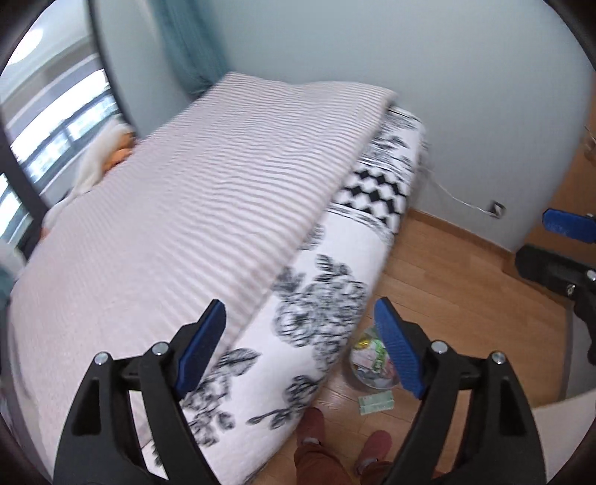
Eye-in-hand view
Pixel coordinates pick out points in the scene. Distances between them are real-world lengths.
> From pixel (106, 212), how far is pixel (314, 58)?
roughly 114.3 centimetres
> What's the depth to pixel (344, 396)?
roughly 78.0 centimetres
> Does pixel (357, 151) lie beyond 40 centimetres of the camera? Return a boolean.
true
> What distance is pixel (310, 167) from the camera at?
roughly 55.2 centimetres
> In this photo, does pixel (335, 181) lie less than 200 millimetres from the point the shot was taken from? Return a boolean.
false
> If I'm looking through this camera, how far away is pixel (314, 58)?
roughly 85.6 centimetres
